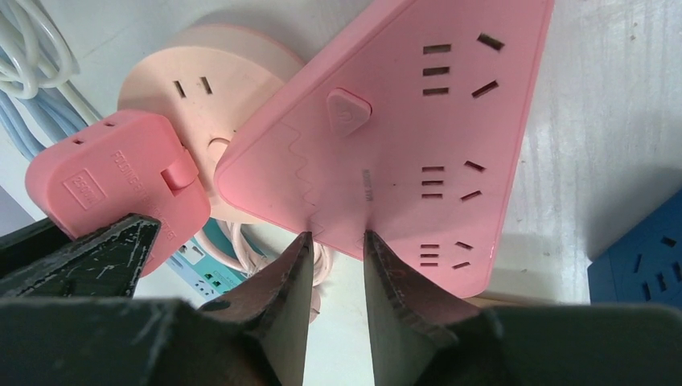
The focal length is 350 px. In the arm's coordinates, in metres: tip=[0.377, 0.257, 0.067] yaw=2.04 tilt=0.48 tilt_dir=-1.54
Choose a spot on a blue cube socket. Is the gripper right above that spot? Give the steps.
Blue cube socket: at (635, 273)
Where the gripper would land: (341, 232)
Gap right in the picture ≈ 0.114 m
Gap up in the picture ≈ -0.001 m
Picture right, in the arm's axes = (cos(yaw), sin(yaw)) = (cos(2.04), sin(2.04)) = (-0.452, 0.892)
Picture up, in the arm's axes = (-sin(yaw), cos(yaw)) = (-0.892, -0.452)
Move = gap right × picture right + gap up × picture up = 0.114 × (-0.452, 0.892) + (-0.001) × (-0.892, -0.452) = (-0.051, 0.102) m
Goal = tip + move = (0.377, 0.257) + (-0.051, 0.102) = (0.326, 0.359) m
Length of the move = √((-0.051)² + 0.102²) = 0.114 m
Lined up (within 0.02 m)? 0.114 ≥ 0.02, so no
